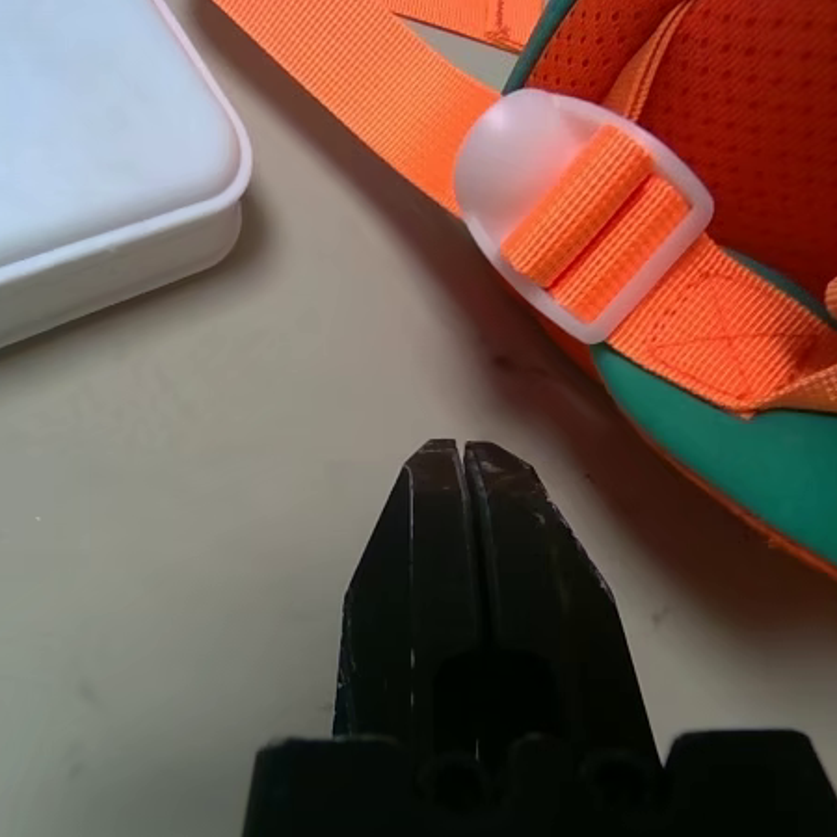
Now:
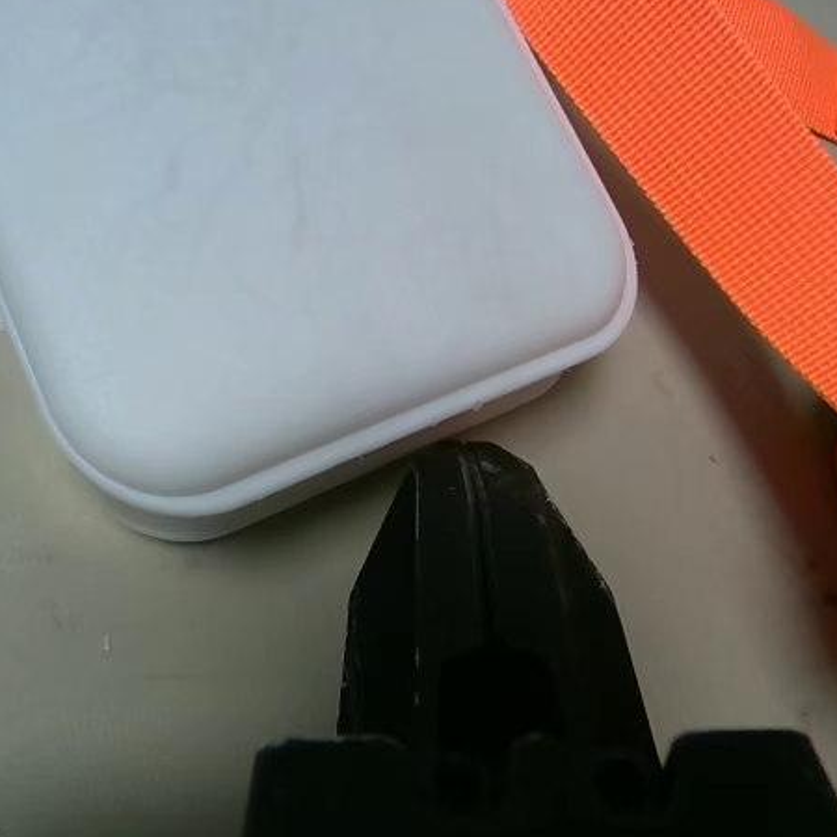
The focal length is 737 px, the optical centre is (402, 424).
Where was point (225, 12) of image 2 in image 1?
out of view
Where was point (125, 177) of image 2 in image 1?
out of view
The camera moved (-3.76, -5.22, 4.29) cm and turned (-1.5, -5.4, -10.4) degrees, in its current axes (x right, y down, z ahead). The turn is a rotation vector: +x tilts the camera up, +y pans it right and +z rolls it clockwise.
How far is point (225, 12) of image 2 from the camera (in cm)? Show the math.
In image 1: out of view, so can't triangulate
Depth by eye ≈ 10.4 cm
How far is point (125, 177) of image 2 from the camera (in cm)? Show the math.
In image 1: out of view, so can't triangulate
Depth by eye ≈ 9.6 cm
